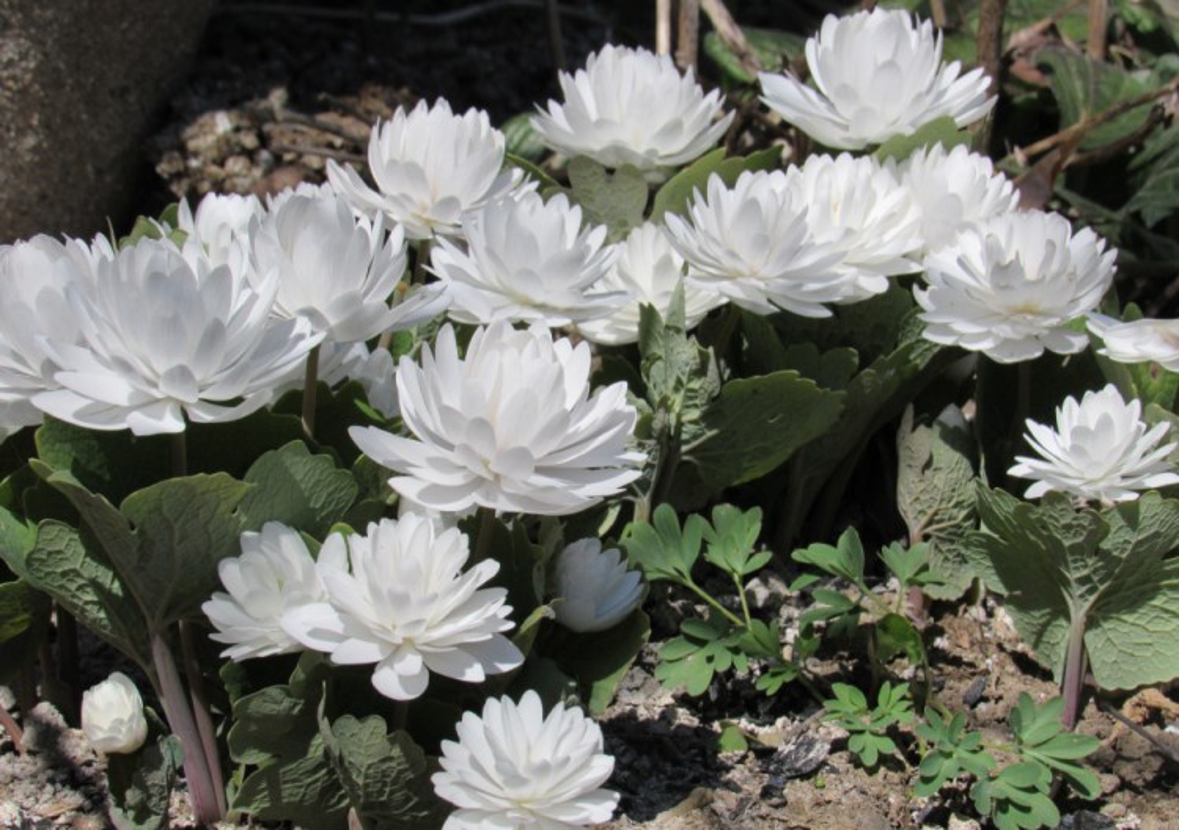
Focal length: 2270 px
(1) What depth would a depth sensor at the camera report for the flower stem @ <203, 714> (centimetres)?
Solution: 45.9
